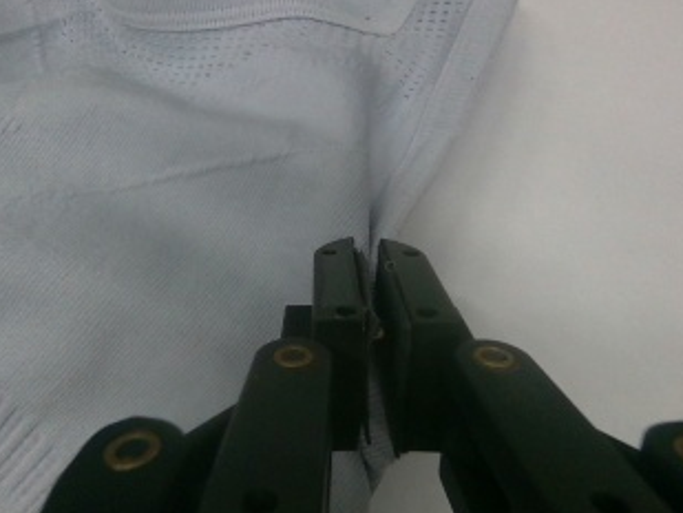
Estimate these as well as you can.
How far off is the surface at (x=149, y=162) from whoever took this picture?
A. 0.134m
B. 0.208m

A. 0.134m

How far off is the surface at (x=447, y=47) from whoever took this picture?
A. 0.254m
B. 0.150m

B. 0.150m

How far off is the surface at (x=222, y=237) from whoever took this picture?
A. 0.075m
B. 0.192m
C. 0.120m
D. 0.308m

C. 0.120m

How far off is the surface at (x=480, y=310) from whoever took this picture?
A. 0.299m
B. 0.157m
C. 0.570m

B. 0.157m

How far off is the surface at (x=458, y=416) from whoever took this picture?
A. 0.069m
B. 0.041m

A. 0.069m

